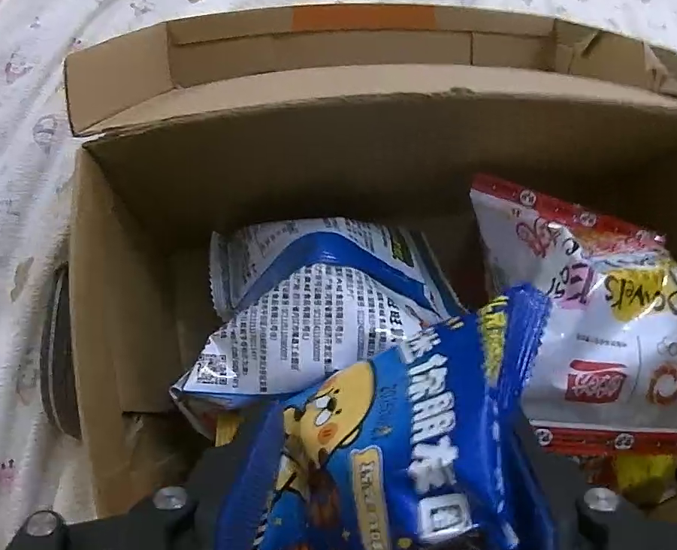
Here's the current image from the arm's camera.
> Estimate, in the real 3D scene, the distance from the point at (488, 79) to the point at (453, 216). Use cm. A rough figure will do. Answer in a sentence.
The actual distance between the point at (488, 79) and the point at (453, 216) is close to 9 cm.
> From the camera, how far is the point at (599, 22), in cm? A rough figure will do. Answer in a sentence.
The camera sees the point at (599, 22) at a depth of 40 cm.
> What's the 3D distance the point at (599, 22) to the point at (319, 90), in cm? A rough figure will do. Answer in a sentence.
The point at (599, 22) and the point at (319, 90) sit about 46 cm from each other.
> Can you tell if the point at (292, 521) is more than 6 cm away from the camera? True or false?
true
